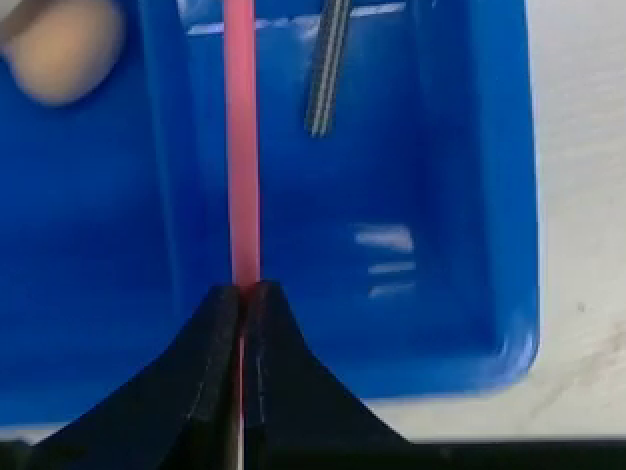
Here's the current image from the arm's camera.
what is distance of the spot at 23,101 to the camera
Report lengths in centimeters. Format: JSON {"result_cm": 25.9}
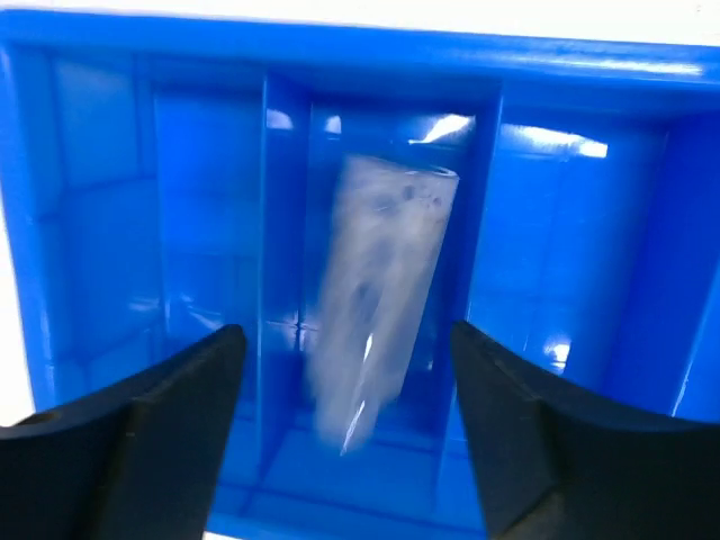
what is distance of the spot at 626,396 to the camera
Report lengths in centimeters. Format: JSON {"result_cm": 20.3}
